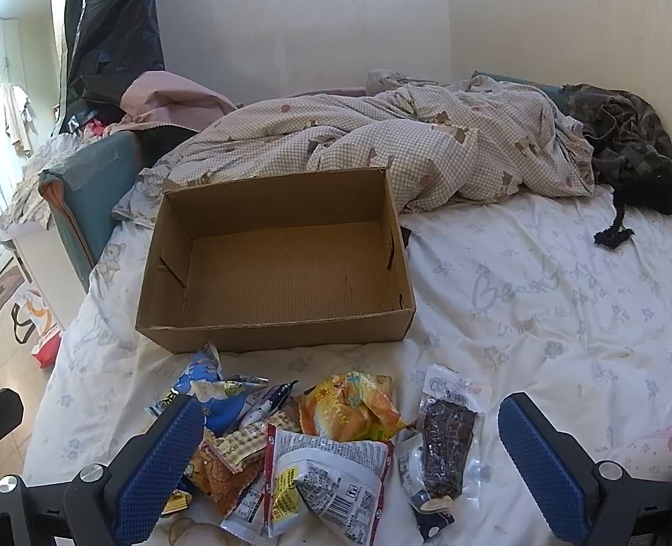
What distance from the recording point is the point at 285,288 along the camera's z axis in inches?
17.34

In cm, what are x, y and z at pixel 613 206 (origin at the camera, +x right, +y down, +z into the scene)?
(61.2, -16.0, 60.6)

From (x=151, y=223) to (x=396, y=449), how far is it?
2.184ft

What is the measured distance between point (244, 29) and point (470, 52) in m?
1.147

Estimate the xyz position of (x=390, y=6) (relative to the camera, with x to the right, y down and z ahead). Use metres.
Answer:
(0.258, -1.389, 1.449)

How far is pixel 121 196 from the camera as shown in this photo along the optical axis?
79.6 centimetres

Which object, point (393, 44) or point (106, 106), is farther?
point (393, 44)

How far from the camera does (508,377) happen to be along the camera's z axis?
0.313 metres

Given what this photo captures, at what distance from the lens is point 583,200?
0.641 m

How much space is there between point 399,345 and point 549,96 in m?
1.097

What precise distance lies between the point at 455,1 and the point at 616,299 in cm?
184.4

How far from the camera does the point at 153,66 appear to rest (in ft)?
3.142

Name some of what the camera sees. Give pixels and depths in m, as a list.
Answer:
- bed (569, 316): 0.356 m

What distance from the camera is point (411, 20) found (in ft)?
4.937

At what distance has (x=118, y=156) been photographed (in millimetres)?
773

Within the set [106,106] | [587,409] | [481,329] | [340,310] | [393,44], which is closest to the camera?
[587,409]

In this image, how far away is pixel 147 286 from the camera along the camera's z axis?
1.143ft
